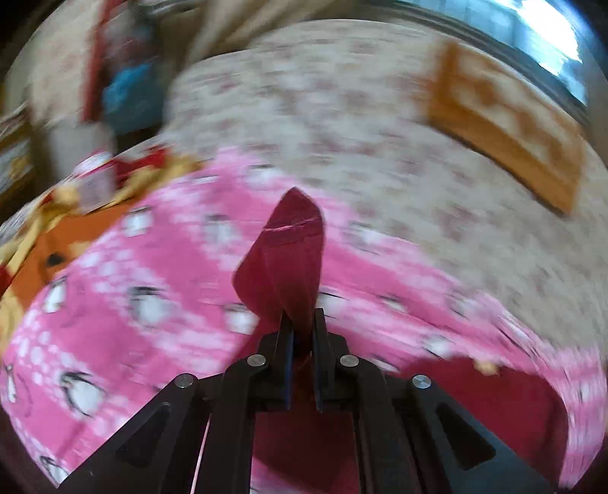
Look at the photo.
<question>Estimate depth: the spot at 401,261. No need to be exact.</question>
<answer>311 mm</answer>
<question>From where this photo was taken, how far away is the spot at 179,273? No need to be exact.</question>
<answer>251 mm</answer>
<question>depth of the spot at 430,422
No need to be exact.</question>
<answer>47 mm</answer>
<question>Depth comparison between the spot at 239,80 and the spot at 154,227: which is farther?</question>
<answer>The spot at 239,80</answer>
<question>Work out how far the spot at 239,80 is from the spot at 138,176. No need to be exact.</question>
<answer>289 mm</answer>
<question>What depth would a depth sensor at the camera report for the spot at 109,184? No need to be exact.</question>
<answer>242 mm</answer>
